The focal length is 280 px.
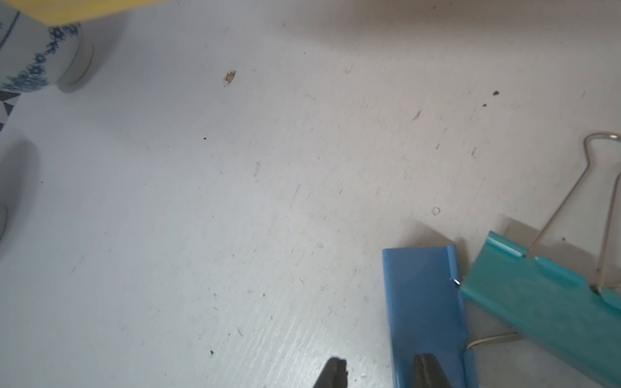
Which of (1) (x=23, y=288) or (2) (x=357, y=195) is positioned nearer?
(2) (x=357, y=195)

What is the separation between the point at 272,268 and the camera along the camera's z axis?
0.497 feet

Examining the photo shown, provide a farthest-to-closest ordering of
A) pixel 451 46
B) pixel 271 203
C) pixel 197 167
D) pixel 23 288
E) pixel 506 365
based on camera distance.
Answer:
pixel 23 288 → pixel 197 167 → pixel 271 203 → pixel 451 46 → pixel 506 365

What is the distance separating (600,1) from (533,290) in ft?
0.389

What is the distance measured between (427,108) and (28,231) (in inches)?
13.12

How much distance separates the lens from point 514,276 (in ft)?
0.274

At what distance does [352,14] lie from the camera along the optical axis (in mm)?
166

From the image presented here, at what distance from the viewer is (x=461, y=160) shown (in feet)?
0.382

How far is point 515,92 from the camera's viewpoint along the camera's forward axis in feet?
0.366

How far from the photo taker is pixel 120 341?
0.635 ft

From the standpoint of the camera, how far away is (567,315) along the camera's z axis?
7.6 centimetres

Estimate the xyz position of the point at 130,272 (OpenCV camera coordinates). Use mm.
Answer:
(-115, 48, 204)

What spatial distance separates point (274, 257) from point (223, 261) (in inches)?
1.36

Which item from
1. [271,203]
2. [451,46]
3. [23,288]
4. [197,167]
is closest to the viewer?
[451,46]

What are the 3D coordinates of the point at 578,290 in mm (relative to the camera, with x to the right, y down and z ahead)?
(84, 28, 77)

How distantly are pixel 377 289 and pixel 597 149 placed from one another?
0.100 metres

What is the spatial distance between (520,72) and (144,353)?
242 millimetres

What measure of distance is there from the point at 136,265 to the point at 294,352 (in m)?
0.128

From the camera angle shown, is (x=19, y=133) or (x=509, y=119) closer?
(x=509, y=119)

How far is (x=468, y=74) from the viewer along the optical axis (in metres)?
0.124

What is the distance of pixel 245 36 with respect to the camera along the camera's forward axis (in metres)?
0.206

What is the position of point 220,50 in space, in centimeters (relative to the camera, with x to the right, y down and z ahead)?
(-6.1, -9.5, 21.6)

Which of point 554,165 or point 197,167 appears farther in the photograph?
point 197,167
